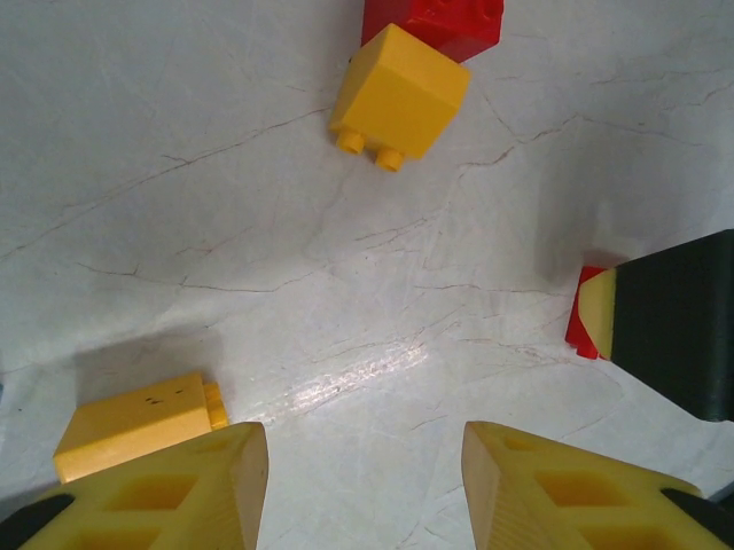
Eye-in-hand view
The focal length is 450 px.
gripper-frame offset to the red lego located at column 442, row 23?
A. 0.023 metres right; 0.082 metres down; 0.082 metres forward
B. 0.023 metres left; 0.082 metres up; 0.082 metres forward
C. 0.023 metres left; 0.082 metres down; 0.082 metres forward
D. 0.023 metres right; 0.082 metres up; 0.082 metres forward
D.
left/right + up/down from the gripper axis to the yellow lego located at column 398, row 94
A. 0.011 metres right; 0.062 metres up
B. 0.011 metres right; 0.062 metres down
A.
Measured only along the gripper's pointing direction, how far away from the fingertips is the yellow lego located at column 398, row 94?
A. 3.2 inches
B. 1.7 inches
A.
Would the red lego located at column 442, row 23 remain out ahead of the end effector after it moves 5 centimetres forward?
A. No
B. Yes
B.
